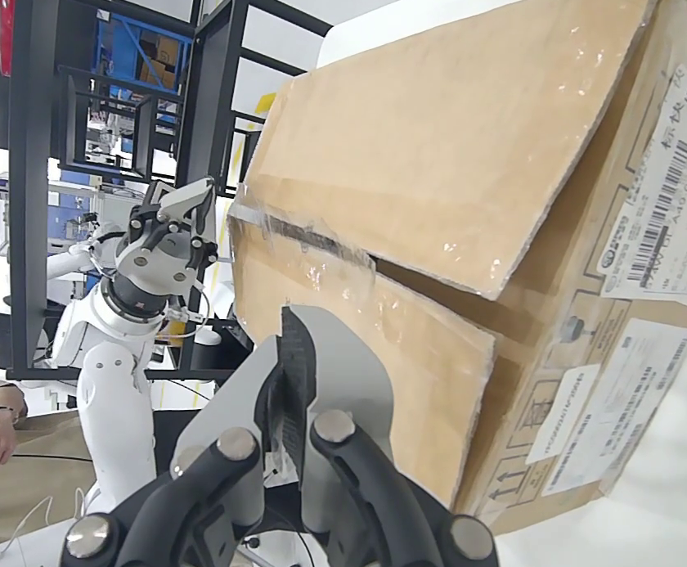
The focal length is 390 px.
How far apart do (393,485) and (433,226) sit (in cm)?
13.0

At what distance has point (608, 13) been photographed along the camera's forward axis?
140mm

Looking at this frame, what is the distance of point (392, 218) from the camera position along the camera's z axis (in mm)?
204

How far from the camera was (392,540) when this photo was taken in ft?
0.202

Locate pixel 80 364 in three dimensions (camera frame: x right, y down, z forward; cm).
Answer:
(-29.8, 9.2, 41.3)

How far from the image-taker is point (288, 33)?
2.180 m

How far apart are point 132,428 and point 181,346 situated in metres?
0.429

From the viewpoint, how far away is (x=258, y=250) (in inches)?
13.70

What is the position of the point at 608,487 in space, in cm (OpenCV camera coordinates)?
(17.2, 13.2, 26.0)

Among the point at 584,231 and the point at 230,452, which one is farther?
the point at 584,231

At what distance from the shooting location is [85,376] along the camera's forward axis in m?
0.408

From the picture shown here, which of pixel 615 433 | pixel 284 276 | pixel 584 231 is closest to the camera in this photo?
pixel 584 231

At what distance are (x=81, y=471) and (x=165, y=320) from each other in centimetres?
57.8

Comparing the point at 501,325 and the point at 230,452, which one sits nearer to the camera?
the point at 230,452

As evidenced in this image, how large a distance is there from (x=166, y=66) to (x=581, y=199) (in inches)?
158.90

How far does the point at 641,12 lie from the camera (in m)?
0.131

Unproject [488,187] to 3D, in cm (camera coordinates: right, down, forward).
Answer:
(5.6, -3.7, 16.3)

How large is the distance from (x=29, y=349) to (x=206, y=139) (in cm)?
54.5

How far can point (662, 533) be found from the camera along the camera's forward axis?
24.3cm

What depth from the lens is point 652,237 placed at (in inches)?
6.76

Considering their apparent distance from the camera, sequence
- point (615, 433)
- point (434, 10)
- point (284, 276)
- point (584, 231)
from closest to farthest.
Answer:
point (584, 231), point (615, 433), point (284, 276), point (434, 10)

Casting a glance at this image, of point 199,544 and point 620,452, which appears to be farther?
point 620,452

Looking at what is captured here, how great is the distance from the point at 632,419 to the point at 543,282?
14.5cm
